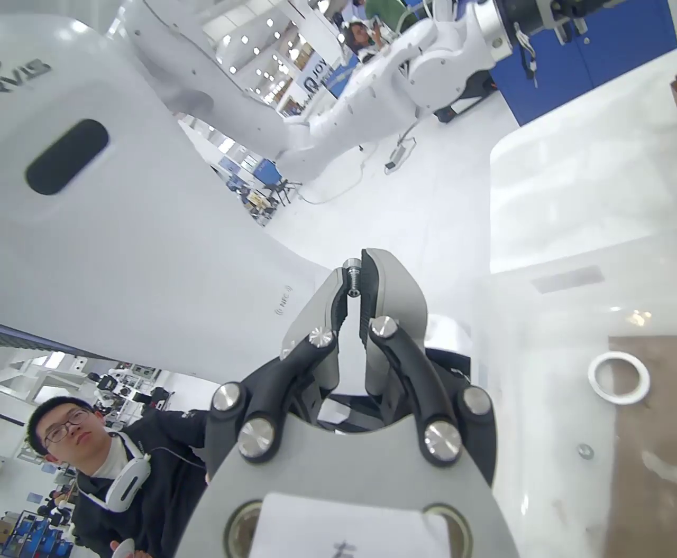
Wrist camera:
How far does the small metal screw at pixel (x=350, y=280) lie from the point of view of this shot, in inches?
I'd estimate 5.0 inches.
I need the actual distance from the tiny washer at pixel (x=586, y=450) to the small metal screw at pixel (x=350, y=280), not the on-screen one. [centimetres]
29.3 centimetres or so.
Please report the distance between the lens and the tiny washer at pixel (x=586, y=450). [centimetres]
Roughly 22.2 centimetres from the viewpoint.
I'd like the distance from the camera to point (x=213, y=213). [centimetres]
Somewhere near 27.0 centimetres.
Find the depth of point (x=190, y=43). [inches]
It's roughly 11.7 inches from the lens.
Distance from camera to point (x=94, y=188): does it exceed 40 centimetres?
No
